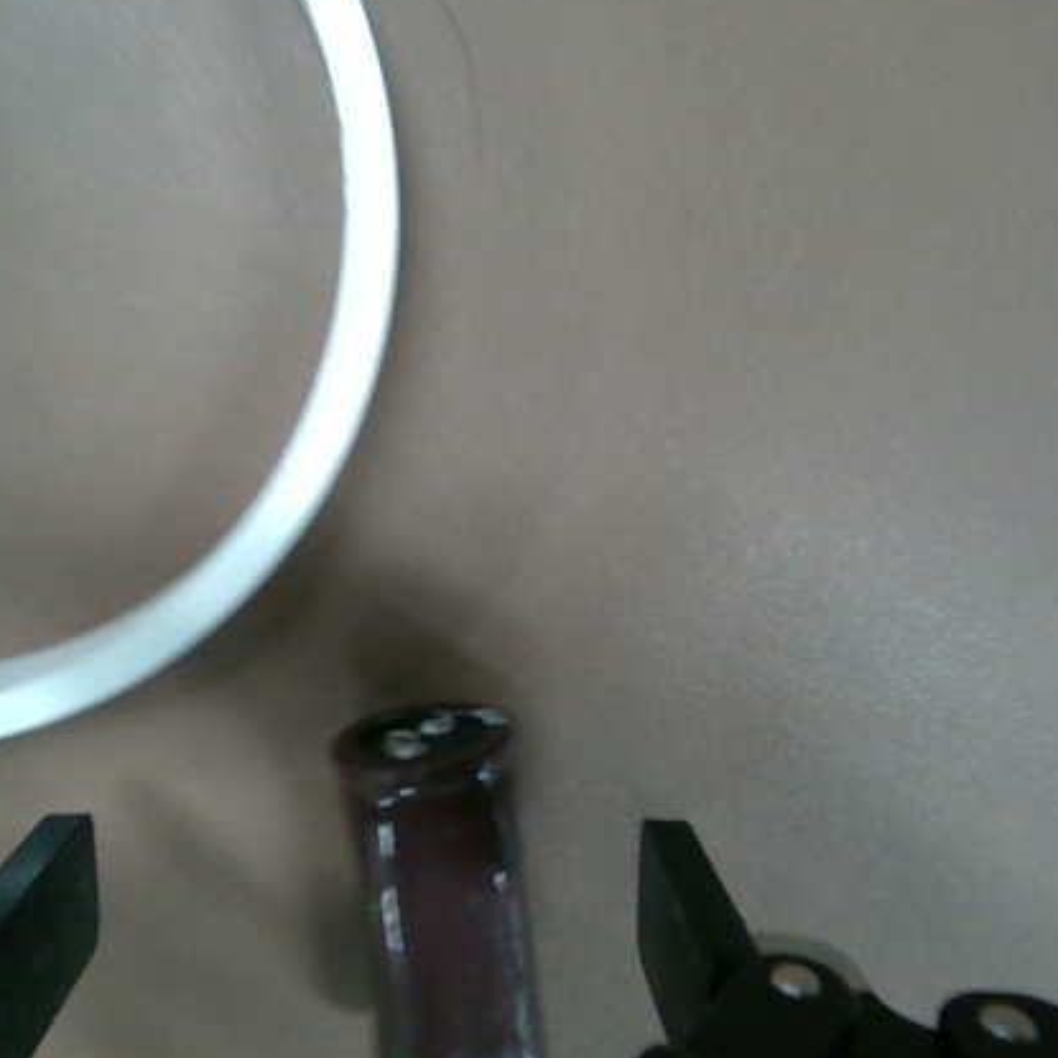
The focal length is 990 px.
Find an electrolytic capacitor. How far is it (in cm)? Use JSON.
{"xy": [444, 903], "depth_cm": 16.0}
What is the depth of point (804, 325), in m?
0.172
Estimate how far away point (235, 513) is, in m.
0.171
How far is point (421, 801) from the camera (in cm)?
15.7
